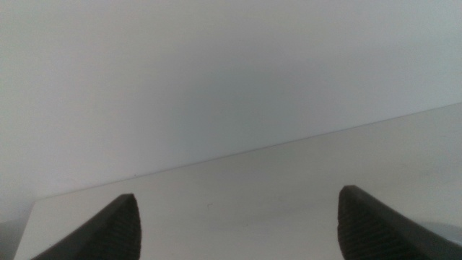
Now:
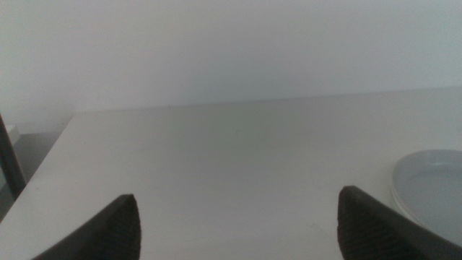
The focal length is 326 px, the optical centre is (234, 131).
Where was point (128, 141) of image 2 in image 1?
hidden
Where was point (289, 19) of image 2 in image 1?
[247, 79]
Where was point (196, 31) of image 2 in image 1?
[153, 103]
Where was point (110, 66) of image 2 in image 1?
[66, 149]
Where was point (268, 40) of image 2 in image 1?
[230, 101]
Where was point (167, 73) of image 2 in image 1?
[128, 146]
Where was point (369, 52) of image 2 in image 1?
[331, 97]
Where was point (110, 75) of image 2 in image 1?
[67, 158]
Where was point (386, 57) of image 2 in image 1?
[348, 99]
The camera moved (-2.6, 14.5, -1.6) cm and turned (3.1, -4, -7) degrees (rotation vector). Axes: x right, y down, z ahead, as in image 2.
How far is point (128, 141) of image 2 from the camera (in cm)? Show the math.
Same point in image 1: hidden, so can't triangulate
Estimated depth ≈ 52.3 cm
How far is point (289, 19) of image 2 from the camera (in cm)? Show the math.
Same point in image 1: (247, 79)
Lens distortion: small
Corrected for the turn = (247, 79) rotated by (-3.1, 4, 7) degrees = (275, 100)
Disparity in y = 100 − 19 = 81 px
Pixels from centre = 100 − 131 = -31 px
Depth = (focal length × move down − pixels from centre × move ahead) / disparity = (326 × 14.5 − (-31) × (-1.6)) / 81 = (4727 − 49.6) / 81 = 4677.4 / 81 = 57.7 cm
